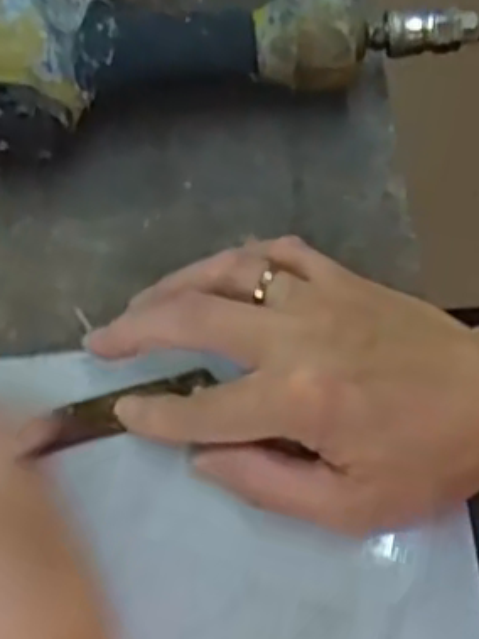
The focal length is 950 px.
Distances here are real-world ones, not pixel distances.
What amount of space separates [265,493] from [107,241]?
0.141 metres

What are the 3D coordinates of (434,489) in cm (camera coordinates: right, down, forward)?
(6.9, 5.9, 34.8)

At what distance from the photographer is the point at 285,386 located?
33.8 centimetres

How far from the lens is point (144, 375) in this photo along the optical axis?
0.402 metres

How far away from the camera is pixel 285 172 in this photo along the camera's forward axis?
44.5 cm

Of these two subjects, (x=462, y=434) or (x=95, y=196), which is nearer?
(x=462, y=434)

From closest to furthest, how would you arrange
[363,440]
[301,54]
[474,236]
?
[363,440]
[301,54]
[474,236]

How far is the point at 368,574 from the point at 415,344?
8.7 centimetres

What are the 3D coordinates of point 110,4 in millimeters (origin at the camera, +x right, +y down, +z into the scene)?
(-62, -150, 440)

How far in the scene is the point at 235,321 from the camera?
35.9 cm

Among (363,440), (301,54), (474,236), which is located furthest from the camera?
(474,236)

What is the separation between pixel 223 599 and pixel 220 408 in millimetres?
72

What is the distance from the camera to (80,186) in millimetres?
447

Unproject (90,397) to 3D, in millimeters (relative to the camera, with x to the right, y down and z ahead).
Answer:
(-61, 31, 398)

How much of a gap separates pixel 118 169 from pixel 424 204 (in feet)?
1.339

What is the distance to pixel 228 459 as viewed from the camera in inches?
14.58

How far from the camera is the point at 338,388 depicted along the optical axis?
13.39 inches

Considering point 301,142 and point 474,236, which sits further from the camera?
point 474,236

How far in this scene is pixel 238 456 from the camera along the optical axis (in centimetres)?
36.8

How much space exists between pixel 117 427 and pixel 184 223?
0.101 m

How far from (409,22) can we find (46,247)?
197 millimetres

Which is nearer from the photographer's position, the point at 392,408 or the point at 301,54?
the point at 392,408

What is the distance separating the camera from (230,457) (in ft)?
1.211
